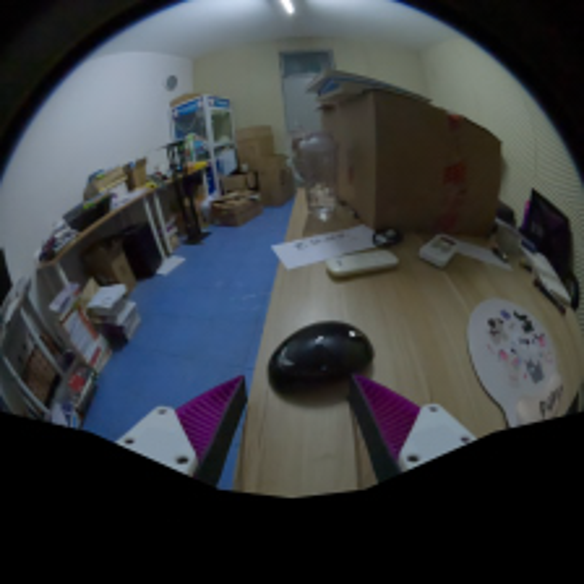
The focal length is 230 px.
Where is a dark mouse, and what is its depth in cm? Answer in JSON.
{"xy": [316, 353], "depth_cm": 20.1}
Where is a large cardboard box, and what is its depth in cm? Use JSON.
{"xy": [405, 162], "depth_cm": 35.6}
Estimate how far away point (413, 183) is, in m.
0.383
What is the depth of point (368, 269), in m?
0.336
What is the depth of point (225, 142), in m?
2.783
